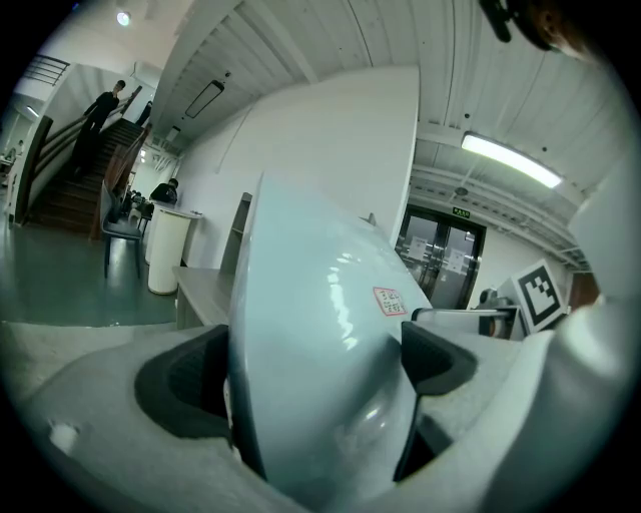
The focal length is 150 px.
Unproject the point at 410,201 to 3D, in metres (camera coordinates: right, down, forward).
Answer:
(1.996, -1.181, 3.001)

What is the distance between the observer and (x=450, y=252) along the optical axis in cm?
263.3

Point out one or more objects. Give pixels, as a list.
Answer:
- panel [322, 331]

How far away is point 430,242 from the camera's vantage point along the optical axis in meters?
2.832

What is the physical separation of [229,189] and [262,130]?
0.687m

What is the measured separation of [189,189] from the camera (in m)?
1.865

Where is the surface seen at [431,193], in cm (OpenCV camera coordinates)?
(225.8, -124.6, 257.6)

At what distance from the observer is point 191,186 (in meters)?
1.836

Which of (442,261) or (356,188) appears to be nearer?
(356,188)

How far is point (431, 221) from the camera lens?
9.377 feet

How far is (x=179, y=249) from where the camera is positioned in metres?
1.085

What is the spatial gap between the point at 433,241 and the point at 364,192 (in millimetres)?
3008

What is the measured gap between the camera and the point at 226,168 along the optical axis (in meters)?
1.382

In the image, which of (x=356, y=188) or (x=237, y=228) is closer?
(x=356, y=188)

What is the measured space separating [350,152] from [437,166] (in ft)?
6.743

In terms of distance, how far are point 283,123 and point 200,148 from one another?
2300 mm

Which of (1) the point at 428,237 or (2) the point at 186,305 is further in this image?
(1) the point at 428,237

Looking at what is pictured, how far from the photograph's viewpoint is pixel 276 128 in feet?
3.676
